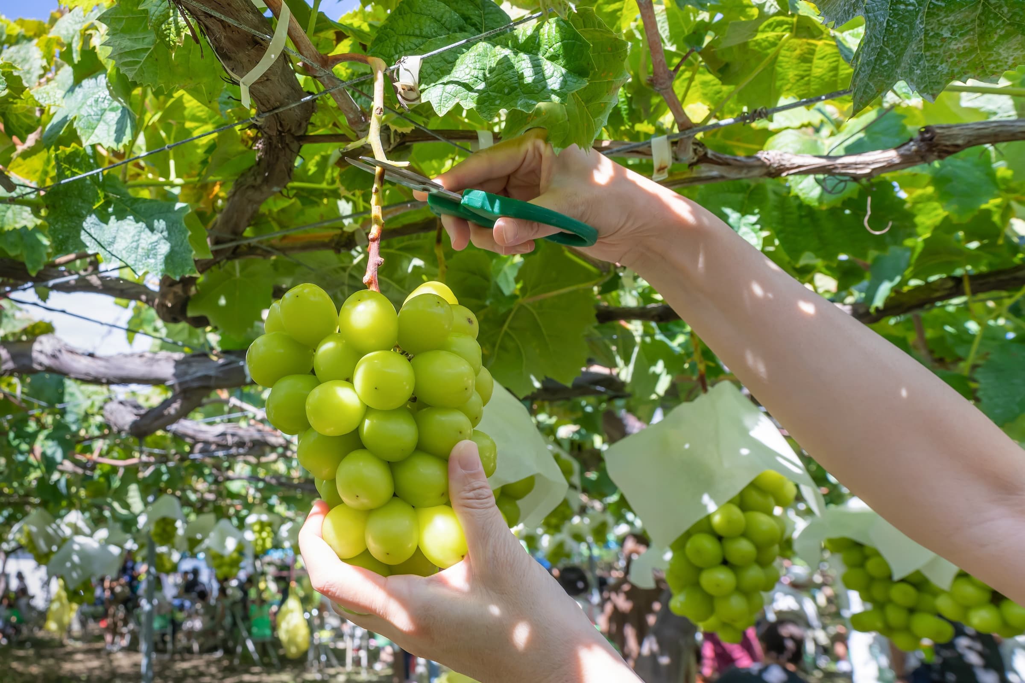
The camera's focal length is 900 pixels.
Question: Looking at the bunch of green grapes @ (379, 415), how wide is it?
A: 50.1 centimetres B: 19.4 centimetres C: 31.2 centimetres D: 12.1 centimetres
Answer: D

Question: Looking at the green grape @ (393, 532), how wide is it?
A: 5.6 centimetres B: 2.9 centimetres
Answer: B

Question: From the image, estimate how long the grape stem @ (377, 178) really is.
A: 12.8 centimetres B: 9.1 centimetres
Answer: A

Question: Please report the distance between the lens and the grape stem @ (377, 178).
A: 77.7 centimetres B: 186.2 centimetres C: 50.2 centimetres D: 120.3 centimetres
Answer: C

Question: What's the z-distance of the scissors @ (483, 204) from the camera?
A: 97.5 centimetres B: 55.8 centimetres C: 170.5 centimetres
Answer: B

